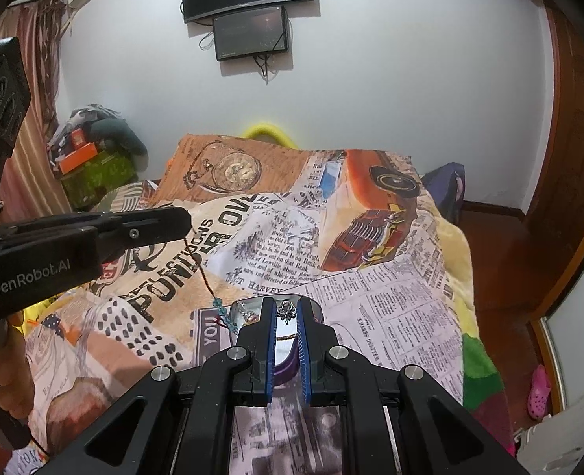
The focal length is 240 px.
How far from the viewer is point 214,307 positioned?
0.290 meters

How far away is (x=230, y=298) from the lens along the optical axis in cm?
30.2

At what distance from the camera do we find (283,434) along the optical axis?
15.6cm

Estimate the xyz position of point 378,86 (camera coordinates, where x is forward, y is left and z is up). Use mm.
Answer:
(1089, -481, 833)

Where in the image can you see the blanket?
(388,301)

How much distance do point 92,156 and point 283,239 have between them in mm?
1507

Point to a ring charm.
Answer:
(286,308)

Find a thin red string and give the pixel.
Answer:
(204, 277)

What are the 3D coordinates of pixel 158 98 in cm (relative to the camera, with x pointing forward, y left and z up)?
(122.5, 85.5, 91.9)

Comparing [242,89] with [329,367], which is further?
[242,89]

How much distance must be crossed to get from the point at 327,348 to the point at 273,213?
1.045ft

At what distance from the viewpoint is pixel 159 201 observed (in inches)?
22.66

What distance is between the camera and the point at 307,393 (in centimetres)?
6.6

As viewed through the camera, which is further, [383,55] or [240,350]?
[383,55]

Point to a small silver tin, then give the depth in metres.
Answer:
[251,307], 0.255 metres

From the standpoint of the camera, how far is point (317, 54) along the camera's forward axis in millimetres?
1028

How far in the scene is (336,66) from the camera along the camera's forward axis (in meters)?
1.060

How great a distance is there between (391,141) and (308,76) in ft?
1.993

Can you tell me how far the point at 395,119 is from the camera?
1190mm

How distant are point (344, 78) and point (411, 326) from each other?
51.00 inches

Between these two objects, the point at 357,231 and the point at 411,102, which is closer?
the point at 357,231
